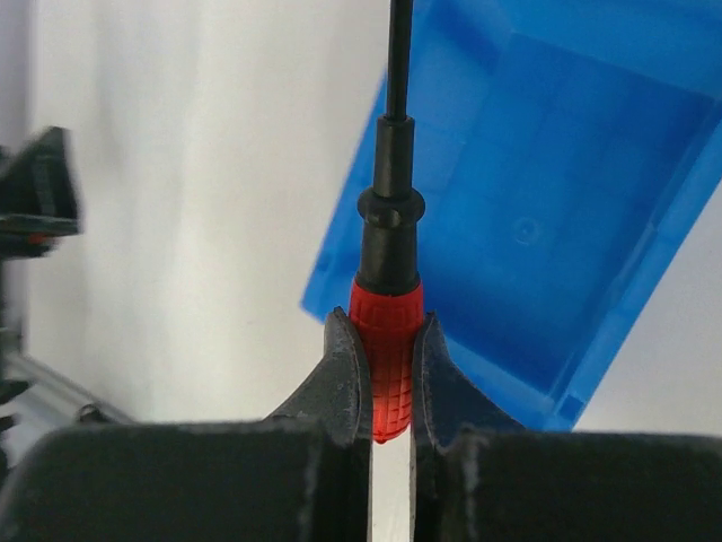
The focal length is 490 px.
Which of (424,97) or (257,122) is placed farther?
(257,122)

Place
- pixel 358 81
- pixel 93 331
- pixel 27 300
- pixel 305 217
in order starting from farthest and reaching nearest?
pixel 27 300
pixel 93 331
pixel 305 217
pixel 358 81

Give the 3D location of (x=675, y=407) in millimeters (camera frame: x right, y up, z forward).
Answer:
(190, -82, 278)

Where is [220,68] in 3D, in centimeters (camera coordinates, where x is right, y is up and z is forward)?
(-12.4, 18.0, 44.1)

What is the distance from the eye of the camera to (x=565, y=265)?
30.1 cm

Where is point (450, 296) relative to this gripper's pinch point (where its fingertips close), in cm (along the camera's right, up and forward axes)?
(5.4, -0.1, 19.5)

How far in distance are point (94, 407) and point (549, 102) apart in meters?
0.58

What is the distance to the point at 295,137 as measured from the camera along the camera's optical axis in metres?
0.41

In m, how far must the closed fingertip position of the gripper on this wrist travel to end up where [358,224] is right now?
0.12

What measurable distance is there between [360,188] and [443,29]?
9.8 cm

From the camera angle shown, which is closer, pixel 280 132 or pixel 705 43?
pixel 705 43

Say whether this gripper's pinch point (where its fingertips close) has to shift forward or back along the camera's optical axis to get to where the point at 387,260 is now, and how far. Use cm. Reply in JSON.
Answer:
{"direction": "back", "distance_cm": 3.5}

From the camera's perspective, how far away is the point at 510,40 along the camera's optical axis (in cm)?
30.3

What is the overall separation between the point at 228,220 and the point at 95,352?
0.875ft

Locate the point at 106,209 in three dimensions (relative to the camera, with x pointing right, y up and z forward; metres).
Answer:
(-0.273, 0.066, 0.546)

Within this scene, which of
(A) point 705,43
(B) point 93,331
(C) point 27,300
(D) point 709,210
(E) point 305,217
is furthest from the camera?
(C) point 27,300

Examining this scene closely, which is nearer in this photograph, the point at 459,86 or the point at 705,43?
the point at 705,43

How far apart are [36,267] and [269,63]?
0.43 m

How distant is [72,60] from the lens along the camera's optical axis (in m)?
0.55

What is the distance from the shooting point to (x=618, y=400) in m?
0.29

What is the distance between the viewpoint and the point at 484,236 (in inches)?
12.88

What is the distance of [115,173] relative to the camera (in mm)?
533

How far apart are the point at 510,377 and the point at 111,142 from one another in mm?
468

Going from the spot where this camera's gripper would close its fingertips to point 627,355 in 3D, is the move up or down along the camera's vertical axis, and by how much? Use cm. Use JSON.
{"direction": "down", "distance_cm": 3.5}

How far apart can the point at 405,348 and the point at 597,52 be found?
24.9cm

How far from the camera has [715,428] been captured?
0.879ft

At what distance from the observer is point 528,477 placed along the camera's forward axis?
3.2cm
